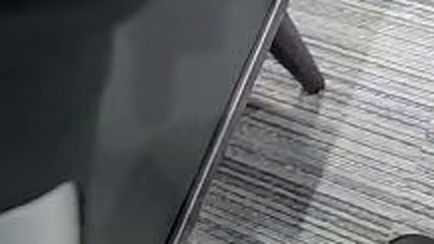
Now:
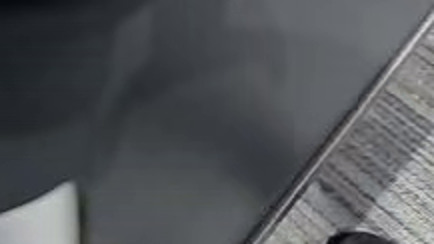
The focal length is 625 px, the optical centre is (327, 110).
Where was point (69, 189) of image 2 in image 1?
on the gripper
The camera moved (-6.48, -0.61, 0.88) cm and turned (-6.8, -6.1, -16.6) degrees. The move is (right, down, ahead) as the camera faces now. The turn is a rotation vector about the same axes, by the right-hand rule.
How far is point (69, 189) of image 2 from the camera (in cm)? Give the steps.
Match in image 1: it moves with the camera, so can't triangulate
Depth by eye ~ 7.7 cm
